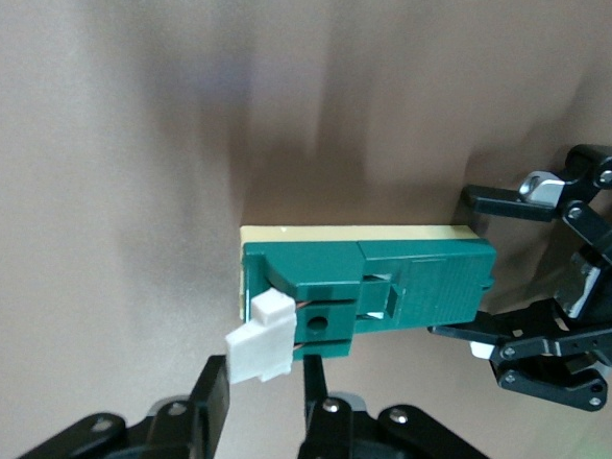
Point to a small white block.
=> (258, 343)
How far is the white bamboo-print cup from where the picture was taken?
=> not in the image
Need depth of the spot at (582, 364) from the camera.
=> 219 mm
